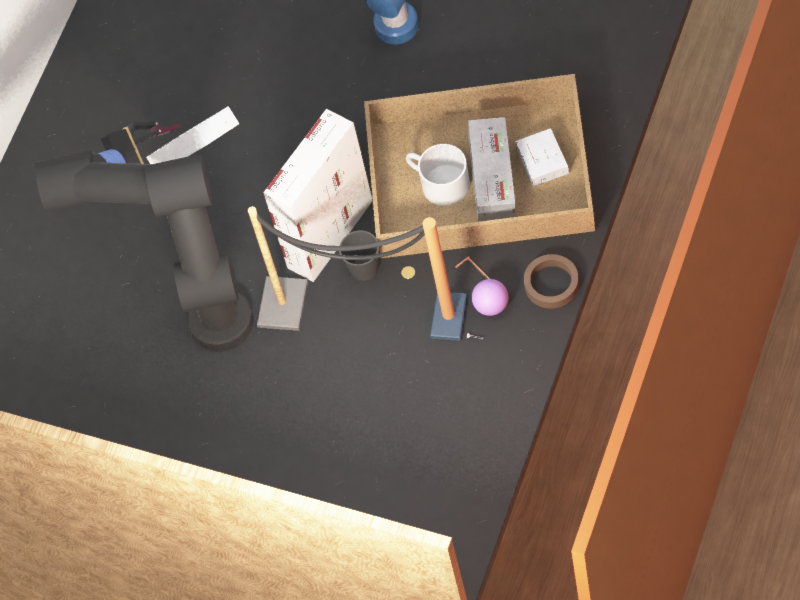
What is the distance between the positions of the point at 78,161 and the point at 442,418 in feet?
2.604

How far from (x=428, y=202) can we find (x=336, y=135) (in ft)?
1.018

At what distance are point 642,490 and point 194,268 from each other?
89.5 centimetres

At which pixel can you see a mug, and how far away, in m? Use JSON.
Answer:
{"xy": [442, 174], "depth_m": 4.957}

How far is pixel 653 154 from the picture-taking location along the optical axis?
5759 mm

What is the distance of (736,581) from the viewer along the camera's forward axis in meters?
5.273

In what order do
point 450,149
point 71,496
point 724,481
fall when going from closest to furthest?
point 71,496
point 450,149
point 724,481

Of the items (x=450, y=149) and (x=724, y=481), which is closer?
(x=450, y=149)

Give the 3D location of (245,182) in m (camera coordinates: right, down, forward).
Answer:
(-0.294, -0.223, 5.007)

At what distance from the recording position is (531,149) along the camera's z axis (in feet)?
16.178

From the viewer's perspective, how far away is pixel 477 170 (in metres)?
4.867

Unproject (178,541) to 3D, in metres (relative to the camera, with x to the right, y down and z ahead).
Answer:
(-0.388, 0.423, 4.611)

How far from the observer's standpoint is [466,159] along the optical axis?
4971 mm

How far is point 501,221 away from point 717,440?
2.310ft

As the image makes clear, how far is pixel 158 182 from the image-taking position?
14.915ft

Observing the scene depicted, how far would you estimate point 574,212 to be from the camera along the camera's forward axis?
480.8 centimetres

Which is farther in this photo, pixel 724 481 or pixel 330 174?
pixel 724 481

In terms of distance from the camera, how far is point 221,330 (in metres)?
4.821
